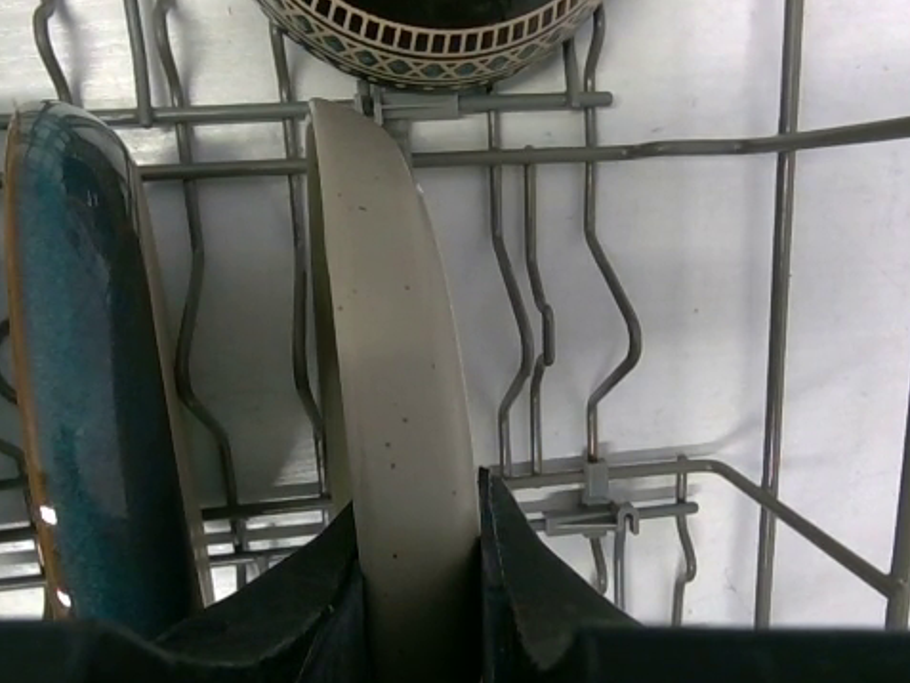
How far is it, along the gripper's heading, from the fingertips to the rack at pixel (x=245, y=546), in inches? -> 1.4 in
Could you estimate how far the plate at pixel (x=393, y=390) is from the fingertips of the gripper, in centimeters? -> 4.4 cm
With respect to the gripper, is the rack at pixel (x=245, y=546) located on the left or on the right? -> left
